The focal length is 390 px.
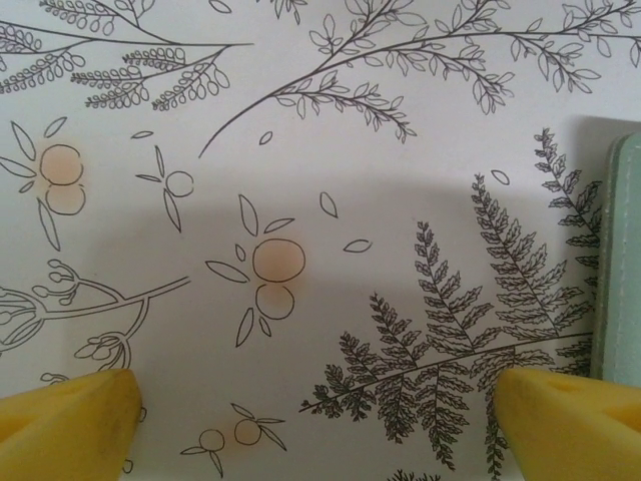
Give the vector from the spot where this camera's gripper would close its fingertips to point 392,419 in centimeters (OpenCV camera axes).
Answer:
(1.5, 1.0, 0.3)

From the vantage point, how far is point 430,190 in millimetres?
96

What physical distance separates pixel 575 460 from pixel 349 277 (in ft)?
0.19

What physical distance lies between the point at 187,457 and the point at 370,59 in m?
0.11

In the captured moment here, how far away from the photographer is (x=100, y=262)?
0.10 m

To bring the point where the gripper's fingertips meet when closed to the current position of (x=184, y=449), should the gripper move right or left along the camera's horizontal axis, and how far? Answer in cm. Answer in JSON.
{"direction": "left", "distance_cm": 3.7}

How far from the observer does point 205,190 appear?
95 mm

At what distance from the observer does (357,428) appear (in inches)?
3.81

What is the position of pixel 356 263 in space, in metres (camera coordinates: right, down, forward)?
(0.008, 0.005, 0.096)

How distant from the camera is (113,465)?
0.08 meters

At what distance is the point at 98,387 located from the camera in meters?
0.07

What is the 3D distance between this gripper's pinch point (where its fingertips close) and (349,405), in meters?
0.008

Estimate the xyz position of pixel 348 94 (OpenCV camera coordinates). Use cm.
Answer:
(0.6, -3.6, 9.5)

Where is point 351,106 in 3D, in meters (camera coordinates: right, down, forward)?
(0.007, -0.033, 0.095)

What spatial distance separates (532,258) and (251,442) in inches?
3.28

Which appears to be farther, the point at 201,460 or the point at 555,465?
the point at 201,460

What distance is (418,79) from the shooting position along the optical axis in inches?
3.74

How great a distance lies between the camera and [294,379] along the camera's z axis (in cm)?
9.6

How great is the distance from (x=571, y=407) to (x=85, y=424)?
3.50 inches

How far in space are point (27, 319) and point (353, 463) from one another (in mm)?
88

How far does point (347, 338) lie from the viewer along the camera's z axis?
96mm

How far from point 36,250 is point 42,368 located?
1.16 inches

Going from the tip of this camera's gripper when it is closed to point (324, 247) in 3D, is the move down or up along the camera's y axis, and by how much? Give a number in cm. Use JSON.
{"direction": "up", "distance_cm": 3.3}
